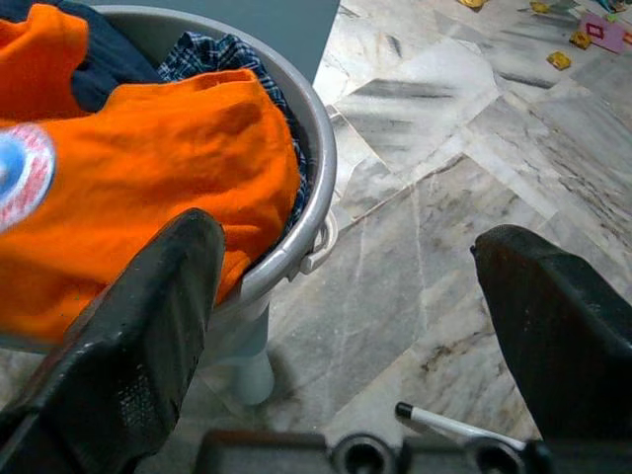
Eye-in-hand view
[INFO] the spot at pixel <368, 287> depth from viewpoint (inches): 34
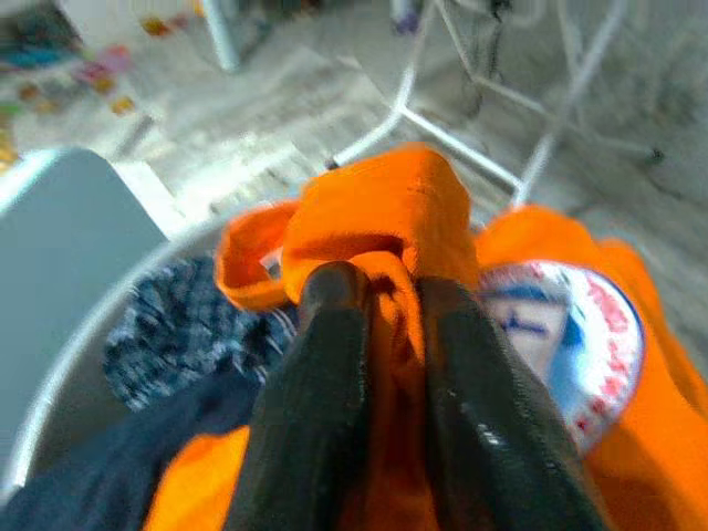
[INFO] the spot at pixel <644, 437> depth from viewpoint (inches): 5
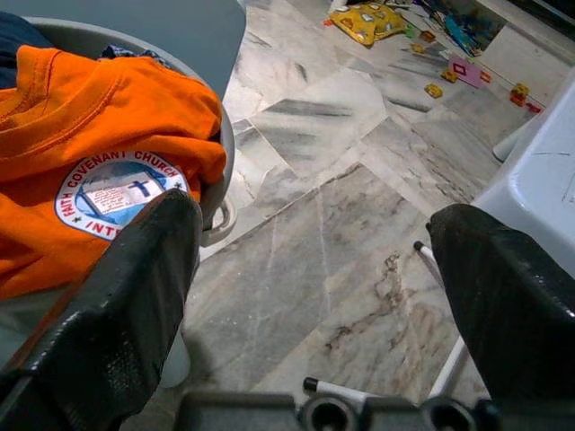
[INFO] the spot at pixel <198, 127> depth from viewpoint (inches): 11
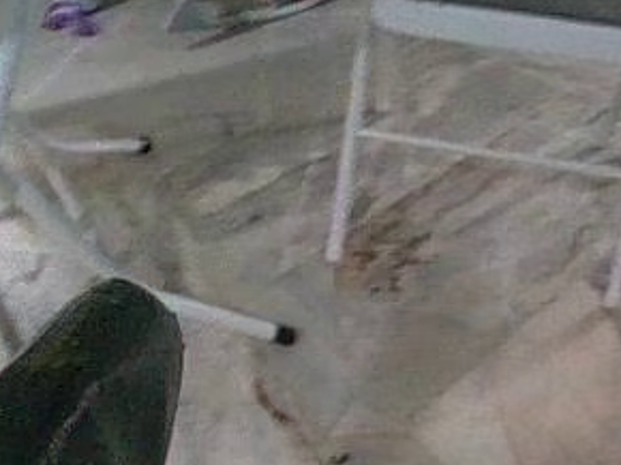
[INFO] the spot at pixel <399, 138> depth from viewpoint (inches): 47
